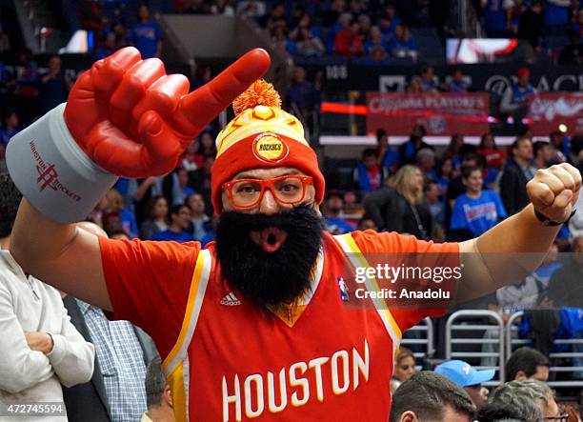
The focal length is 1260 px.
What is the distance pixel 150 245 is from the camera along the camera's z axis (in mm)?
3375

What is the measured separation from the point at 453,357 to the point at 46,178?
5682 millimetres

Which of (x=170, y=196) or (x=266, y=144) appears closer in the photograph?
(x=266, y=144)

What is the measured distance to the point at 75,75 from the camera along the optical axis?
15312 mm

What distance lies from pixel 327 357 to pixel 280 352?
0.12 m

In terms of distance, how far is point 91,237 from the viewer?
3.27 meters

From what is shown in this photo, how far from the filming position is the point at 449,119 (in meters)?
15.8

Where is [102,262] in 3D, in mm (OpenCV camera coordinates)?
(-492, 134, 3264)

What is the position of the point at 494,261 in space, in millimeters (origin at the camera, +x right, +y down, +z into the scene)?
(529, 131, 3262)

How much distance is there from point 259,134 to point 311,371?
0.66m

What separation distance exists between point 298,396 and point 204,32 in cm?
1670

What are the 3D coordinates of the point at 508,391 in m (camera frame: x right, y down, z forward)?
(0.79, 0.66, 4.55)

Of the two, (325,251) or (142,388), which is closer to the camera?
(325,251)

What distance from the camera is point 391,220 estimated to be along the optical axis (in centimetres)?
1072

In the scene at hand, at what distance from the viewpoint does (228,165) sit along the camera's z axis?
339cm

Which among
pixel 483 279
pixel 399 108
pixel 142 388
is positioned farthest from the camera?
pixel 399 108

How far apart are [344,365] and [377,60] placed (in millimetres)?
15384

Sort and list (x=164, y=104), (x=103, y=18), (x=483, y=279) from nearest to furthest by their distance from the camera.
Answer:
(x=164, y=104) → (x=483, y=279) → (x=103, y=18)

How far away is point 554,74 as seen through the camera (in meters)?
16.7

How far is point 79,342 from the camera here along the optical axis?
14.4ft

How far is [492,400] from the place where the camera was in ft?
14.7

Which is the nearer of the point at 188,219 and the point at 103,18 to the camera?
the point at 188,219

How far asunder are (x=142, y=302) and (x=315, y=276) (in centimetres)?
47
